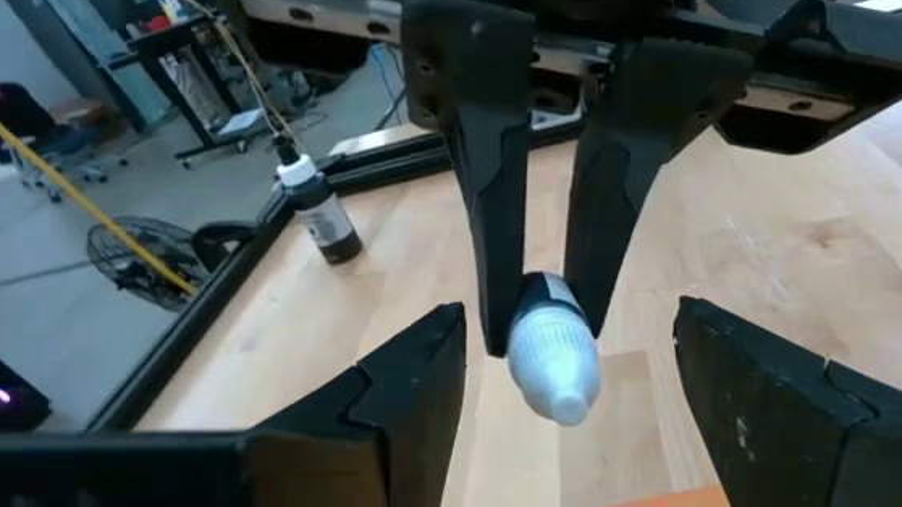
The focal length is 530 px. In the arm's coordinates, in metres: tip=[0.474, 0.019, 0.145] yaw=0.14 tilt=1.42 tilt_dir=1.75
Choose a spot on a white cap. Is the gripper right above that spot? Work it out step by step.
White cap: pixel (552, 346)
Where the gripper would land: (566, 313)
Error right in the picture ≈ -0.003 m
Error up in the picture ≈ -0.014 m
Picture right, in the arm's axes = (cos(yaw), sin(yaw)) = (cos(0.14), sin(0.14)) = (0.990, 0.140)
Picture up, in the arm's axes = (-sin(yaw), cos(yaw)) = (-0.140, 0.990)
Move = error right × picture right + error up × picture up = -0.003 × (0.990, 0.140) + (-0.014) × (-0.140, 0.990) = (-0.001, -0.014) m
Goal = tip + move = (0.474, 0.019) + (-0.001, -0.014) = (0.473, 0.005) m
Distance to move = √((-0.001)² + (-0.014)²) = 0.014 m
Lined up (within 0.02 m)? 0.014 < 0.02, so yes
